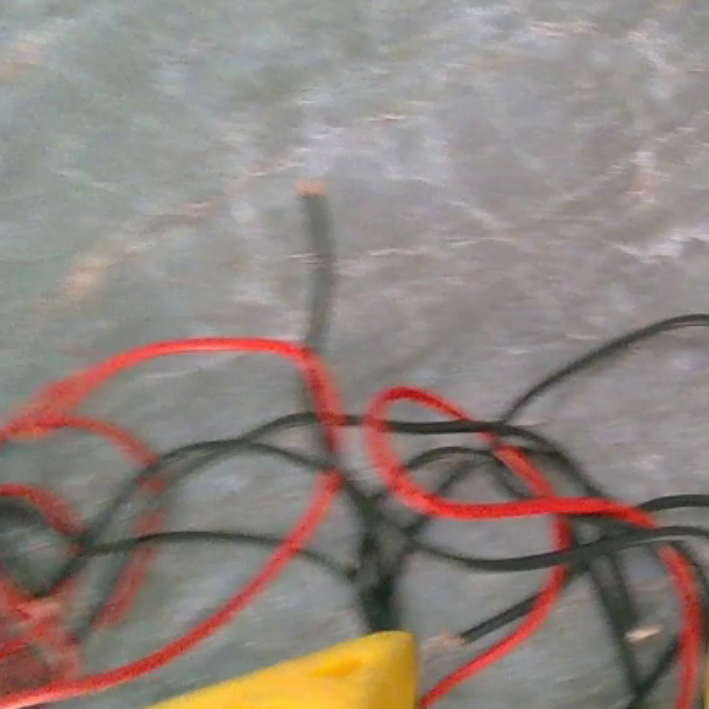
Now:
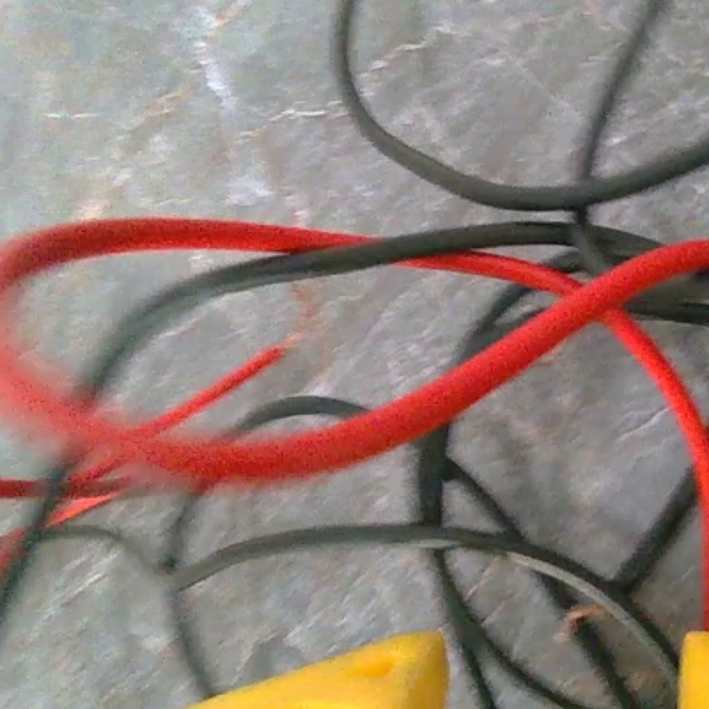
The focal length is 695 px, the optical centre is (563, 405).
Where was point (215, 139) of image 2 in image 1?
[232, 251]
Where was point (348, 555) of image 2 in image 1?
[293, 553]
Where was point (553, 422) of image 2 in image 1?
[451, 494]
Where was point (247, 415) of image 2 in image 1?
[225, 448]
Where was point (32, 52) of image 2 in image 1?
[53, 116]
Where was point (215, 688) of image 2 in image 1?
[156, 636]
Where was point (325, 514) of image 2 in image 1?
[280, 525]
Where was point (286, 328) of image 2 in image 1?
[270, 397]
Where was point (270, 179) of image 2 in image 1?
[275, 295]
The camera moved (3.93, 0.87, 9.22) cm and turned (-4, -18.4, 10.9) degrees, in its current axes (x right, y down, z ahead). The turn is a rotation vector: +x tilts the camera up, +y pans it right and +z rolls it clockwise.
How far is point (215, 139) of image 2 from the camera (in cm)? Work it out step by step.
In image 1: (232, 251)
Lens distortion: small
Corrected for the turn = (232, 251) rotated by (4, 18.4, -10.9) degrees = (448, 257)
Parallax in x = 448 − 215 = 233 px
Pixels from centre = 448 − 563 = -115 px
Depth = (focal length × move right − pixels from centre × move ahead) ÷ parallax = (695 × 3.93 − (-115) × 9.22) ÷ 233 = (2731.35 − (-1060.3)) ÷ 233 = 3791.65 ÷ 233 = 16.3 cm
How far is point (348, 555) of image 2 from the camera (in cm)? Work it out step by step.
In image 1: (293, 553)
Lens distortion: small
Corrected for the turn = (293, 553) rotated by (4, 18.4, -10.9) degrees = (555, 520)
Parallax in x = 555 − 348 = 207 px
Pixels from centre = 555 − 563 = -8 px
Depth = (focal length × move right − pixels from centre × move ahead) ÷ parallax = (695 × 3.93 − (-8) × 9.22) ÷ 207 = (2731.35 − (-73.76)) ÷ 207 = 2805.11 ÷ 207 = 13.6 cm
